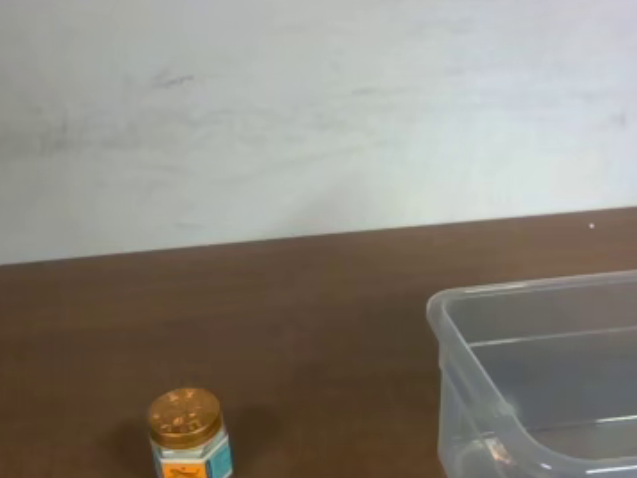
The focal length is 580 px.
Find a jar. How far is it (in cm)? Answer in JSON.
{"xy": [184, 414], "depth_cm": 29.9}
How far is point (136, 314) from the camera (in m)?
0.501
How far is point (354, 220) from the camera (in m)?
0.622
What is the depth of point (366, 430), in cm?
35.5
